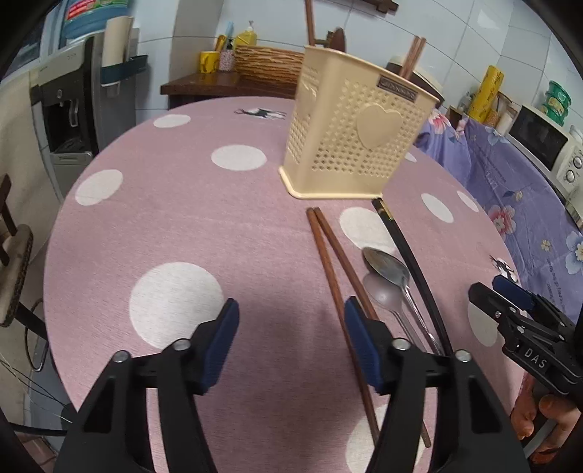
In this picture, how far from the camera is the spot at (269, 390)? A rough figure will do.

The depth at the spot at (269, 390) is 11 cm.

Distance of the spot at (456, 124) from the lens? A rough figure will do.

From the viewpoint of this photo, the spot at (456, 124) is 81 cm away.

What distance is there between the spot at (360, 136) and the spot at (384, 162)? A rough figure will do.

Measured in 3D, the distance from the spot at (360, 136) to the spot at (384, 162) is 6 cm.

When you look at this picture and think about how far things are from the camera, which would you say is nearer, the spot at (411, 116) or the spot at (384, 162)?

Of the spot at (411, 116) and the spot at (384, 162), the one in front from the camera's view is the spot at (411, 116).

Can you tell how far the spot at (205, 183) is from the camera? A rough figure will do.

From the lens, the spot at (205, 183) is about 22 cm away.

